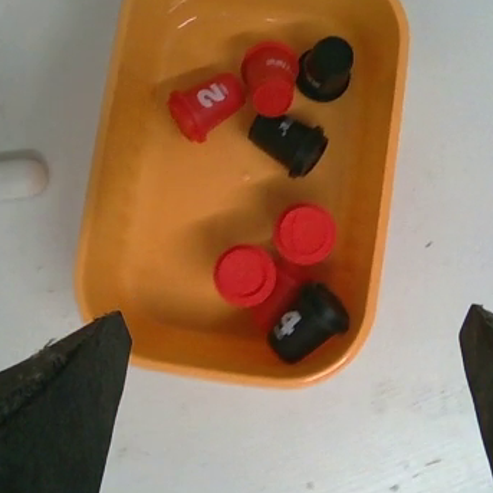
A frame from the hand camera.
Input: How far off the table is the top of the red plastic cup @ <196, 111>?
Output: Its top is 3.7 cm up.
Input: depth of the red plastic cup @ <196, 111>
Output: I'd estimate 34.1 cm.
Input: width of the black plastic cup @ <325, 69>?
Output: Probably around 3.2 cm.
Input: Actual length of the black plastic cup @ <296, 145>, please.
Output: Estimated 4.1 cm.
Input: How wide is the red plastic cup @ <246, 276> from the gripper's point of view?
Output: Probably around 3.6 cm.
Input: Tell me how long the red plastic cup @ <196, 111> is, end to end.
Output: About 4.7 cm, I think.
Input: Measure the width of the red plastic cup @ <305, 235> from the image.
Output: Best guess: 3.6 cm.
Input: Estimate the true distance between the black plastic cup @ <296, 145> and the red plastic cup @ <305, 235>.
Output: Roughly 5.6 cm.
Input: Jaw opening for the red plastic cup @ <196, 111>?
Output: I'd say 2.7 cm.
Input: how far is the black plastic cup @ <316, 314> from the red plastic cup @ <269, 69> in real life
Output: Looks like 14.7 cm.
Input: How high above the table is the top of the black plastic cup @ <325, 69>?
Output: It reaches 4.5 cm.
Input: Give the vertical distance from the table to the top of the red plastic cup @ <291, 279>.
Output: It reaches 3.9 cm.
